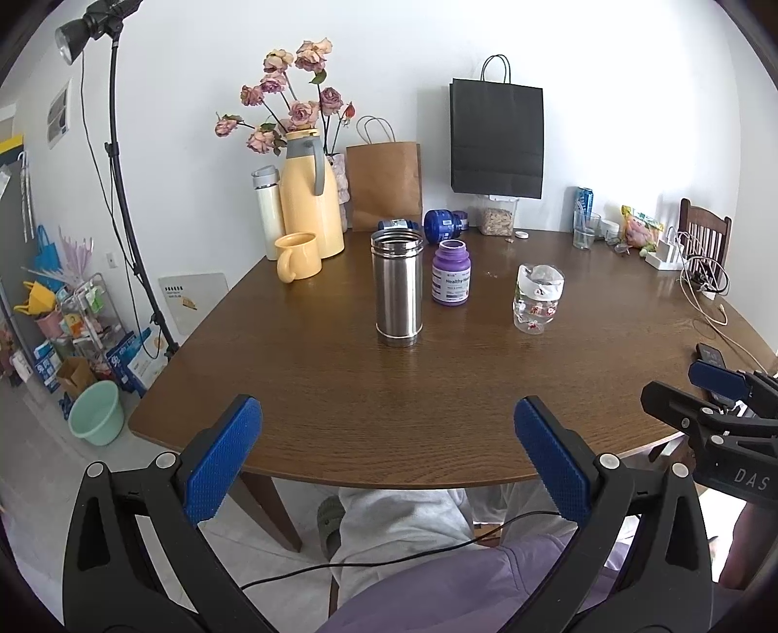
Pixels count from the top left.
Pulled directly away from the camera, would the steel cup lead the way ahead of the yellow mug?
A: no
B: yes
A: no
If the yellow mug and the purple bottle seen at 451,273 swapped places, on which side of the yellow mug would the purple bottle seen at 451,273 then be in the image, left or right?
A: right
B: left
B: left
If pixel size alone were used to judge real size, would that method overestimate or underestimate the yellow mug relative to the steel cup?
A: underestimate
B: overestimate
A: underestimate
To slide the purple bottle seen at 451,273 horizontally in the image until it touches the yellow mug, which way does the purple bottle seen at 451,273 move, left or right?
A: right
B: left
B: left
